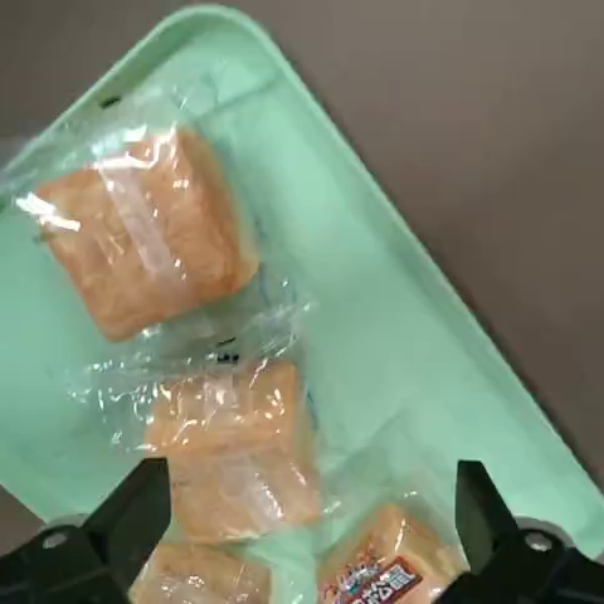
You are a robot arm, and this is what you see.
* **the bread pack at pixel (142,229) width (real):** 0.08 m
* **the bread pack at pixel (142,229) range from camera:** 0.20 m
